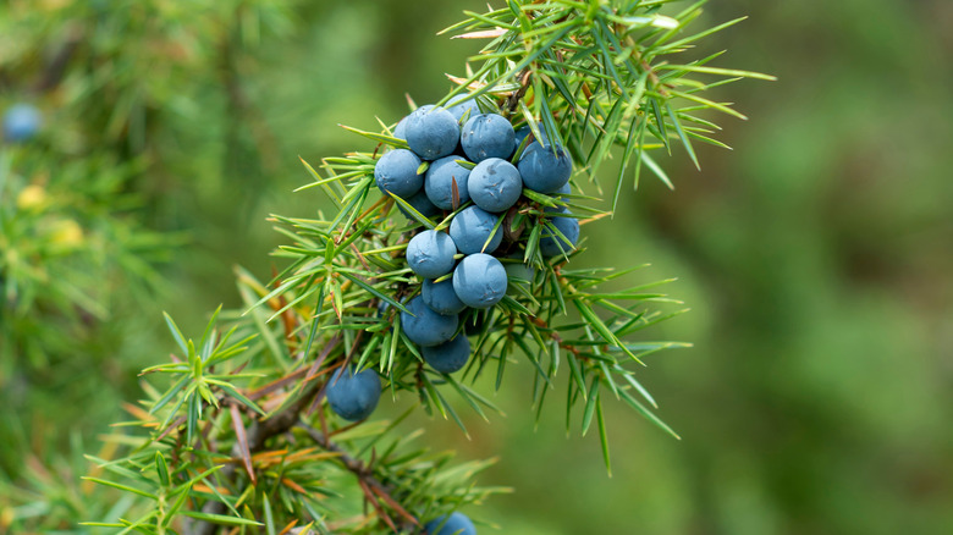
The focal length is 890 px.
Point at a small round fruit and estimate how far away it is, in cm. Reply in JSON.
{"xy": [427, 324], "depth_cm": 11.3}
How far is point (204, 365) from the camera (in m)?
0.119
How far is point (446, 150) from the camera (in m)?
0.114
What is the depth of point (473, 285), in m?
0.108
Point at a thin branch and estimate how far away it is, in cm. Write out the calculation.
Position in the image: (362, 476)
Edge pixels: (299, 422), (418, 524)
Span in the image = sqrt((418 - 299)**2 + (524 - 422)**2) = 157 px
Physical span ~ 2.5 cm
Distance = focal length * physical span / span in the image = 890 * 2.5 / 157 = 14.2 cm
